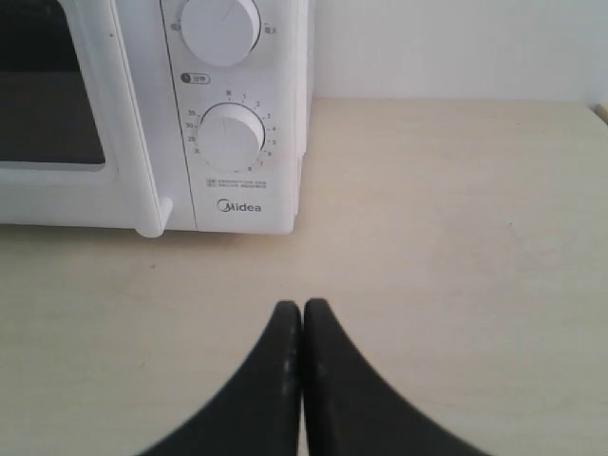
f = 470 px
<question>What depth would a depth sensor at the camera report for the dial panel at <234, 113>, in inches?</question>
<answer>12.6</answer>
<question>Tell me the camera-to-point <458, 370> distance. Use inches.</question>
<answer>12.3</answer>
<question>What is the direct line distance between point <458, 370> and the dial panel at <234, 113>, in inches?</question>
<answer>9.0</answer>
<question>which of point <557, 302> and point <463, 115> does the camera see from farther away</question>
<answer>point <463, 115></answer>
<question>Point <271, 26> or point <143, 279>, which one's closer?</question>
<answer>point <271, 26></answer>
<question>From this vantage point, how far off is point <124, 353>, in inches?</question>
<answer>12.6</answer>
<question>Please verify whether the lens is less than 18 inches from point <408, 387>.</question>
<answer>Yes.</answer>
